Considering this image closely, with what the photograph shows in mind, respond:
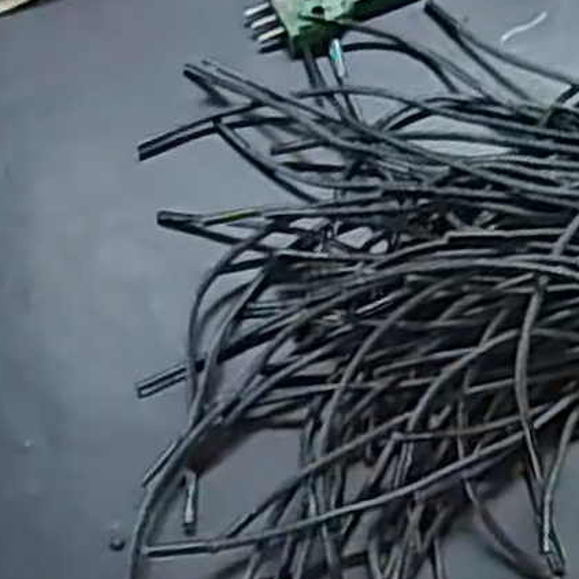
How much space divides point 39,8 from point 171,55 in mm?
50

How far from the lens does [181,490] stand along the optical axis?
0.913 feet

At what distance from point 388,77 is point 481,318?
0.324 ft

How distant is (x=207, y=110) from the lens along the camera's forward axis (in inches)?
13.30

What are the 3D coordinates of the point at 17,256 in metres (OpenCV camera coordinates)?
(-0.082, -0.010, 0.310)

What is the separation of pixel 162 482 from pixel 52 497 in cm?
3.1

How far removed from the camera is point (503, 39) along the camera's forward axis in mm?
343

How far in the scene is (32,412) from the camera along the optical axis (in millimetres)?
290

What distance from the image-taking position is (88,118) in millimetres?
332

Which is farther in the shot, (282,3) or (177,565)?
(282,3)

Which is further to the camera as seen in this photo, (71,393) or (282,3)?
(282,3)

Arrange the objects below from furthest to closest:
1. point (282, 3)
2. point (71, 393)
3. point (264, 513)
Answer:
1. point (282, 3)
2. point (71, 393)
3. point (264, 513)

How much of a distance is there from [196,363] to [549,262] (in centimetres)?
10.0

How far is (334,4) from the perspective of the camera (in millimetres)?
341

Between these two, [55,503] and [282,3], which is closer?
[55,503]

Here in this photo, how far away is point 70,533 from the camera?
0.27m

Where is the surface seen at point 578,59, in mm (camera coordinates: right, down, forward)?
(93, -75, 338)

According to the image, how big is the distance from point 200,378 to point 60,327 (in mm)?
46

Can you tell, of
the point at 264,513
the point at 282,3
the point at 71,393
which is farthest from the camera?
the point at 282,3

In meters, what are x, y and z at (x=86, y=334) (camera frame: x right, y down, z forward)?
(-0.060, 0.013, 0.302)

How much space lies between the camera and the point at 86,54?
0.34 metres

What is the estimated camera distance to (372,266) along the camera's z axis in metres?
0.29

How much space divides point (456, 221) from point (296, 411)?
0.234ft
